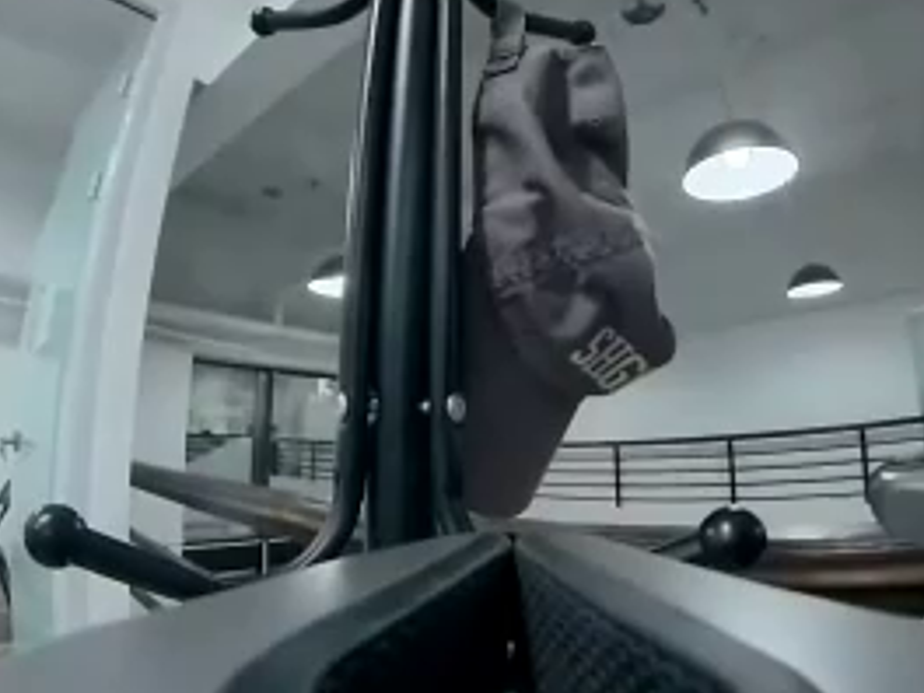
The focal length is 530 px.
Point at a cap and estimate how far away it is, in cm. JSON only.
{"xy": [547, 257], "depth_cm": 23.6}
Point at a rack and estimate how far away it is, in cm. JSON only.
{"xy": [407, 124], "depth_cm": 24.7}
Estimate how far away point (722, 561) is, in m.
0.145
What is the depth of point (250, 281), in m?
4.441
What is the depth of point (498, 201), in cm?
24.3
